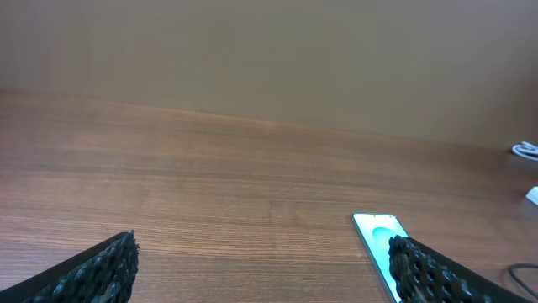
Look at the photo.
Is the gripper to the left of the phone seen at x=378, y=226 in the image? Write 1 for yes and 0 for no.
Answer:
1
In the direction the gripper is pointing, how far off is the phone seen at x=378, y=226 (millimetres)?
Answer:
221 mm
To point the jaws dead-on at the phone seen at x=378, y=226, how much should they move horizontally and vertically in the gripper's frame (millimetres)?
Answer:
151 mm right, 185 mm down
